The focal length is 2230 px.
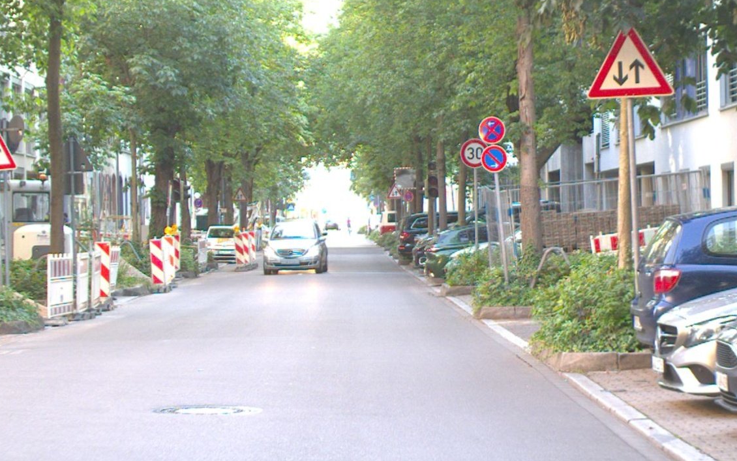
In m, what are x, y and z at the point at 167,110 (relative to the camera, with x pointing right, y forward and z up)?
(-5.49, 61.20, 3.26)

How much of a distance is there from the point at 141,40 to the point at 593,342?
38.7 metres

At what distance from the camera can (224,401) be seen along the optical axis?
17534mm

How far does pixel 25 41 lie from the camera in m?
40.9

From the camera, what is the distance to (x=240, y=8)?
58933 mm

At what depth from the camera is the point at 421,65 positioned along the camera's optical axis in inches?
2145

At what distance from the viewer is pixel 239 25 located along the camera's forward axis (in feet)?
188

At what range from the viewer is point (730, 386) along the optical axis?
14890mm

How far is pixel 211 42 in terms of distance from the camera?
186ft

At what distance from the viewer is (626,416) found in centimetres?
1711

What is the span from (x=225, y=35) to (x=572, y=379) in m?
37.3

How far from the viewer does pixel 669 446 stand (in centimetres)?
1499

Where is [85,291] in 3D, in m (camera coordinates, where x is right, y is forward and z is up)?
(-4.59, 36.33, -0.99)

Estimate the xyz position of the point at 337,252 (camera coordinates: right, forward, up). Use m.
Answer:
(-0.94, 67.59, -0.67)

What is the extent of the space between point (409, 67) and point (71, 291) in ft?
67.1
